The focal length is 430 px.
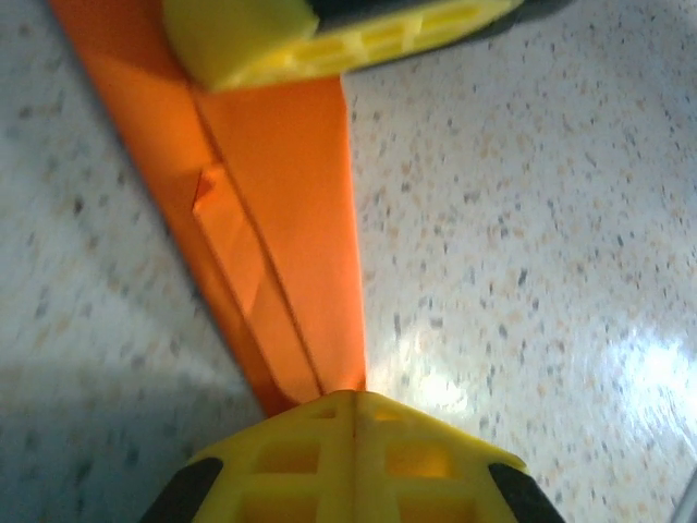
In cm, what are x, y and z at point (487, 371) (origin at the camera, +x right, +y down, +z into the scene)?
(3.8, 3.0, 11.5)

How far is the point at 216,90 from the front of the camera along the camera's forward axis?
0.087m

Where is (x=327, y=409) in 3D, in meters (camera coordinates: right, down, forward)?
(-0.004, 0.029, 0.082)

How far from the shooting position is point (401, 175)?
4.41 inches

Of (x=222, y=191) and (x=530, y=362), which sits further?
(x=530, y=362)

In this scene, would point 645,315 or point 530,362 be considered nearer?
point 530,362

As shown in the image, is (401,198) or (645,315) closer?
(401,198)

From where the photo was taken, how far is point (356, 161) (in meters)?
0.107

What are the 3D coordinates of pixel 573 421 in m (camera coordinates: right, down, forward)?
(0.067, 0.048, 0.126)

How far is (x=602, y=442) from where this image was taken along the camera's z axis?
130 millimetres

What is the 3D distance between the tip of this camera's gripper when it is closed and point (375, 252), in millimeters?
39

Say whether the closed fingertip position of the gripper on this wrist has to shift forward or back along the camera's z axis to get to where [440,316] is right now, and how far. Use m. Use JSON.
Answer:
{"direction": "forward", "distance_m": 0.018}

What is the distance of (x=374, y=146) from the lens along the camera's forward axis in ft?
0.359

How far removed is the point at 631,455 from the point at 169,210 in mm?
154

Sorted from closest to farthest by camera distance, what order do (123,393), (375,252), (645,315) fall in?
1. (123,393)
2. (375,252)
3. (645,315)

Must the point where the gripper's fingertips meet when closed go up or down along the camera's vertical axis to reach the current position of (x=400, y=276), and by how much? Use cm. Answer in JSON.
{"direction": "up", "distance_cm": 3.0}

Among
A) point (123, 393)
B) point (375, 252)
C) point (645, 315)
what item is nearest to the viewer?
point (123, 393)

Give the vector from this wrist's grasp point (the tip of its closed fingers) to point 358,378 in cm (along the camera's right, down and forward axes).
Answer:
(0.1, -0.7, 0.4)

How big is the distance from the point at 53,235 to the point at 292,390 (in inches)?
2.16

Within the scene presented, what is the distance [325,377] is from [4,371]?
0.191ft

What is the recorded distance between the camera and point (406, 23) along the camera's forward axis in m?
0.063

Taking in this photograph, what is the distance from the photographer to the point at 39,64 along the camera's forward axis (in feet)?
0.265

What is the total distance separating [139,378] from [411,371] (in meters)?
0.061

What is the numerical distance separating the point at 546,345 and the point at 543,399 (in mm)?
15

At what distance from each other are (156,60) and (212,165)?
0.075ft

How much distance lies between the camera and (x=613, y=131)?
0.500 ft

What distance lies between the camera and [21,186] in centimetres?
7.7
